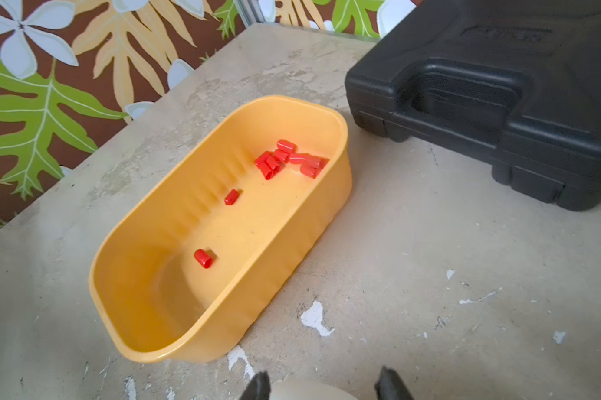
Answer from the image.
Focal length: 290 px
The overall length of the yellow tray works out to 242 millimetres.
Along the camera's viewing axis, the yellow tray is 286 millimetres out.
